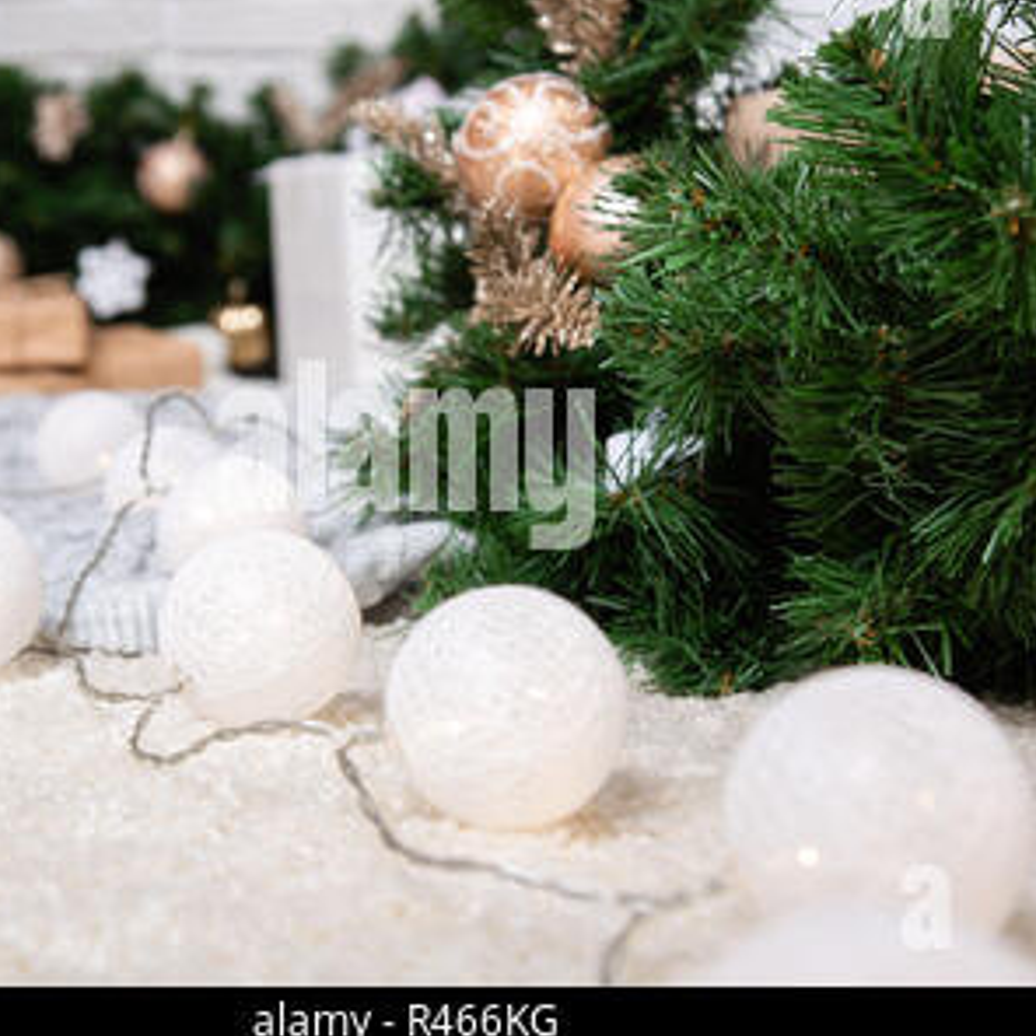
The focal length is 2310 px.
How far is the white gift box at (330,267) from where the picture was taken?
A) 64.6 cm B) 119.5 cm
B)
